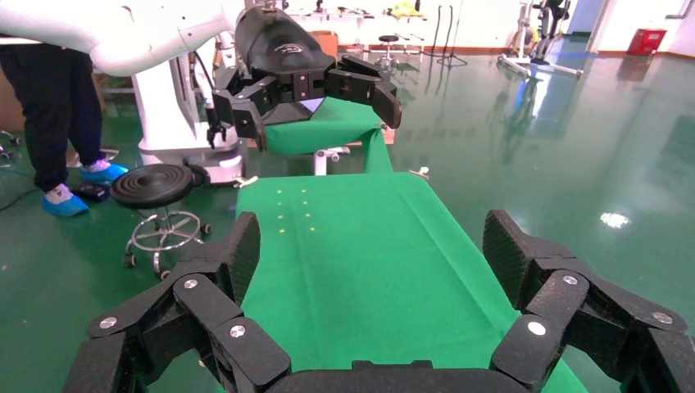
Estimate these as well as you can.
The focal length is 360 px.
<question>what is distance of the surface at (487,147) to the camera</question>
<answer>2.82 metres</answer>
<question>Depth estimate for the surface at (188,110), please.</question>
<answer>2.07 metres</answer>
<question>What is the distance between the camera and the surface at (90,153)?</question>
<answer>2.05 metres</answer>
